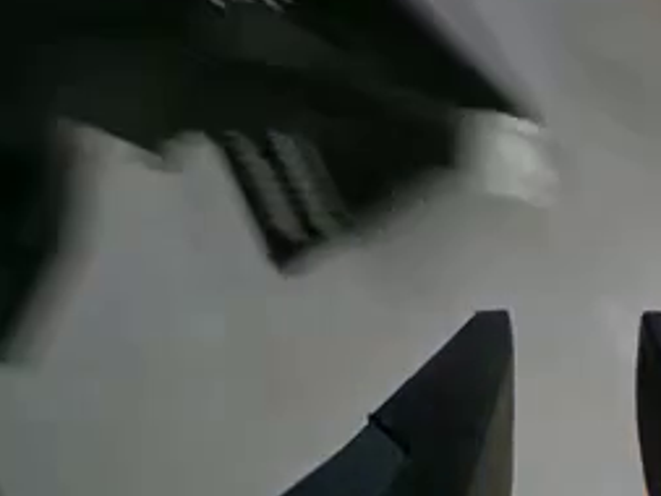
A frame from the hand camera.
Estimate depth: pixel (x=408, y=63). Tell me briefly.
About 18.8 cm.

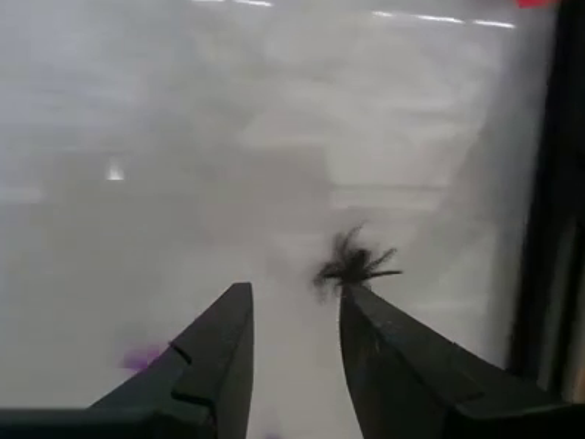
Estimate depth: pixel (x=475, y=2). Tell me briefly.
About 17.5 cm.

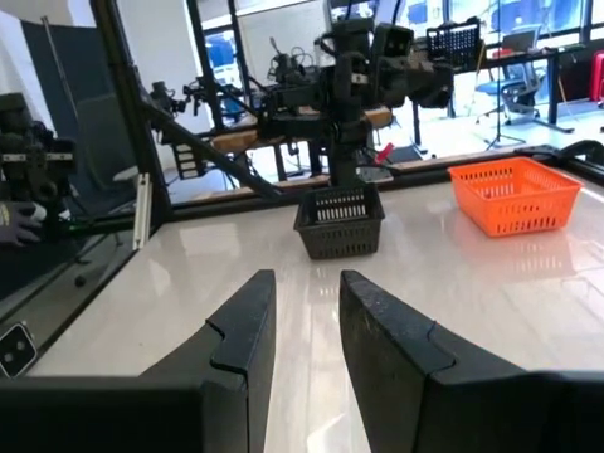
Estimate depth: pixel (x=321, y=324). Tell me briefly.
About 45.3 cm.

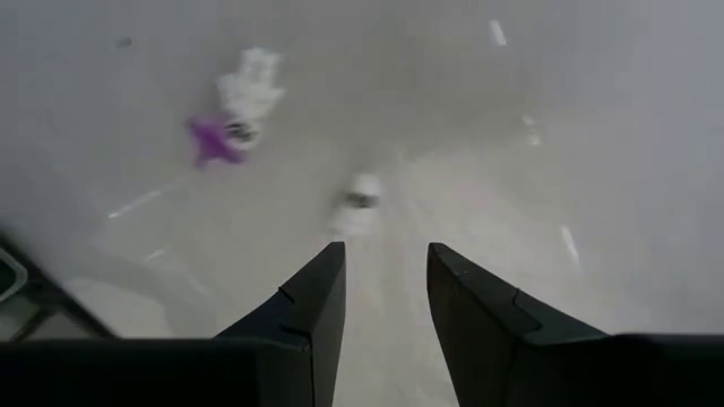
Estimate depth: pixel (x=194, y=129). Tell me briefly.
About 14.2 cm.

